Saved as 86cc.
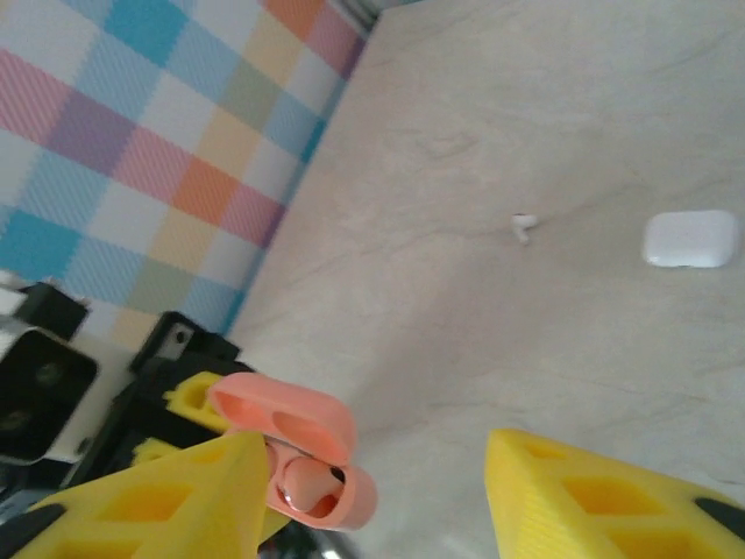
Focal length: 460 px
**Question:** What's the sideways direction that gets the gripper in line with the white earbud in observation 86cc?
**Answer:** right

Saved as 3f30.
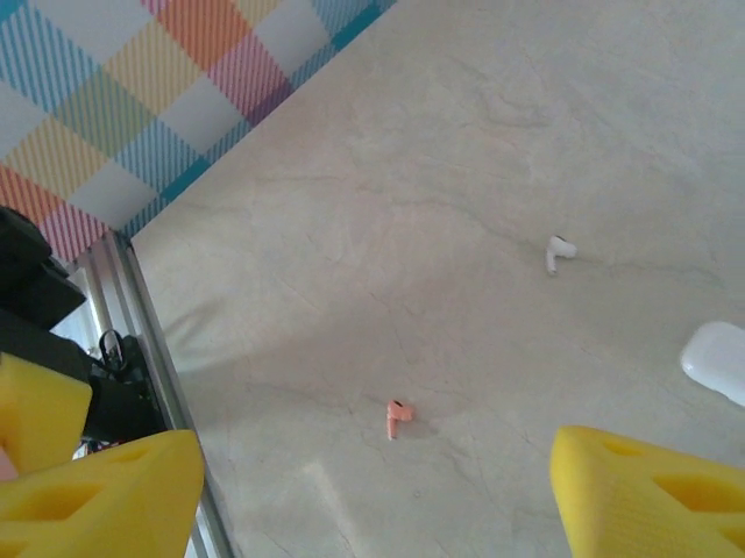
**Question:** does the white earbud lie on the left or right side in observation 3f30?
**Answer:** right

